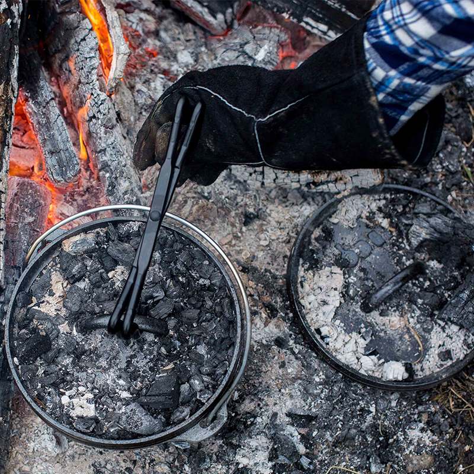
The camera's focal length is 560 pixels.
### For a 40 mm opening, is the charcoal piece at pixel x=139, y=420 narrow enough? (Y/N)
Y

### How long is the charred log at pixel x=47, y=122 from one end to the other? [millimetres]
186 mm

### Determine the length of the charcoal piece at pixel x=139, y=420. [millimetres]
45 mm

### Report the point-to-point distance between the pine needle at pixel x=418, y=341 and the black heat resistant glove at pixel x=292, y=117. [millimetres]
366 mm

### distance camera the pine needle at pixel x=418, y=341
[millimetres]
770 mm

